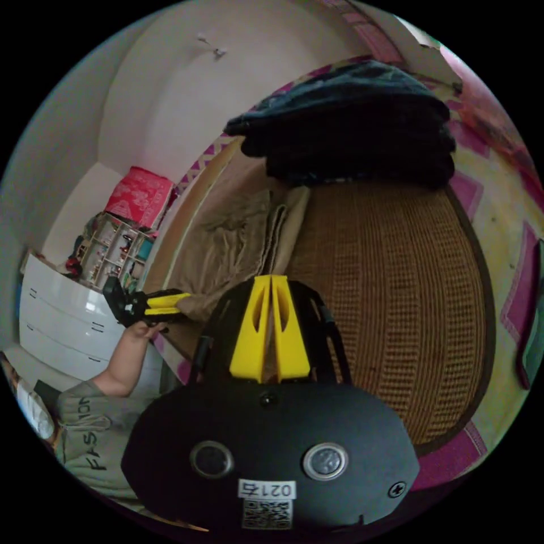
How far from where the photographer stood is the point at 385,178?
0.674ft

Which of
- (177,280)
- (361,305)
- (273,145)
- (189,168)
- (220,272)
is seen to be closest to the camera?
(361,305)

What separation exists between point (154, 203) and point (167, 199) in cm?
26.3

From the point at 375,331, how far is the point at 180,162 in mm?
3339

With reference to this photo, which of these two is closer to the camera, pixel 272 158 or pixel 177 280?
pixel 272 158

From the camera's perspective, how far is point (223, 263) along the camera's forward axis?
0.41 m

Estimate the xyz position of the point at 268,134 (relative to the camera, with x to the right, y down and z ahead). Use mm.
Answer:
(-7, -269, 231)

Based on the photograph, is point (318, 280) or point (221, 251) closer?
point (318, 280)

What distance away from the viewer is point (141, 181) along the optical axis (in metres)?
2.20

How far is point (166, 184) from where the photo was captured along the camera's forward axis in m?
2.48

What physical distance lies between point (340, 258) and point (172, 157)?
3.31 meters

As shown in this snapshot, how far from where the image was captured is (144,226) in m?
2.36

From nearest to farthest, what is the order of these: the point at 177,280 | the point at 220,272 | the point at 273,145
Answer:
1. the point at 273,145
2. the point at 220,272
3. the point at 177,280

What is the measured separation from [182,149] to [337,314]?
3.13m

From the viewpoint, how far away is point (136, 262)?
255.2 cm

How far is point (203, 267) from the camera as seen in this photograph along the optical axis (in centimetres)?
47.4

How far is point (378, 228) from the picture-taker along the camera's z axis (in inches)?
7.85

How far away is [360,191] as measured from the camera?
23.5cm

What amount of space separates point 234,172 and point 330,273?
2.923 ft

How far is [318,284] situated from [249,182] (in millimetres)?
558

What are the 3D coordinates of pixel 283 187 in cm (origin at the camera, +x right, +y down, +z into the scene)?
(3.0, -23.9, 39.1)

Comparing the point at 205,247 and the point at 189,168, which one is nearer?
the point at 205,247

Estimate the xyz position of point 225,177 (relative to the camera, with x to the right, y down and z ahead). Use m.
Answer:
(-0.295, -0.624, 0.872)
